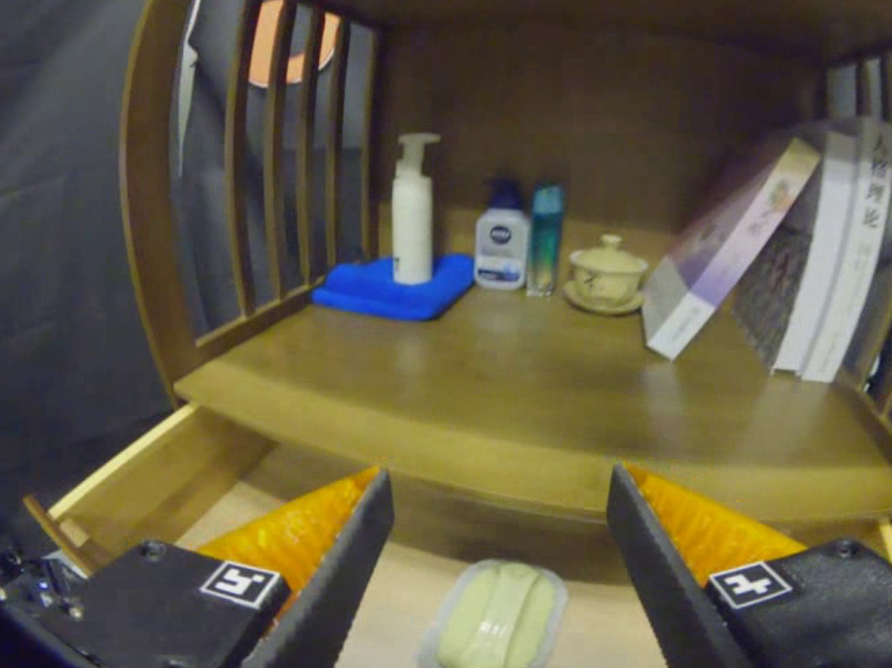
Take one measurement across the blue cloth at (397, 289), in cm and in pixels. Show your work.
Actual size ≈ 16.9 cm
Endpoints: (312, 295), (469, 285)
Size in the image = √((469 − 312)² + (295 − 285)²) = 157 px
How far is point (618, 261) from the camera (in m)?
0.430
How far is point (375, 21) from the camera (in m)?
0.392
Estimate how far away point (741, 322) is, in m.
0.430
